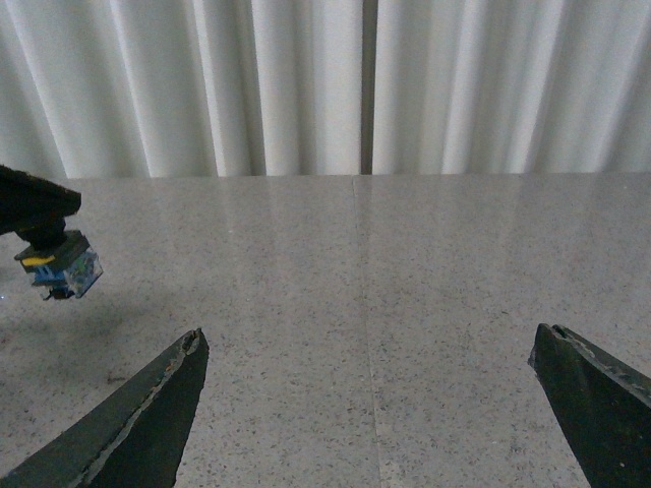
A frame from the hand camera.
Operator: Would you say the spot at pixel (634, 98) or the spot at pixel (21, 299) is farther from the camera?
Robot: spot at pixel (634, 98)
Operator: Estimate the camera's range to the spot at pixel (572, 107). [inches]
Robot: 24.8
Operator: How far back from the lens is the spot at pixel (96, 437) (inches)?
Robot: 2.5
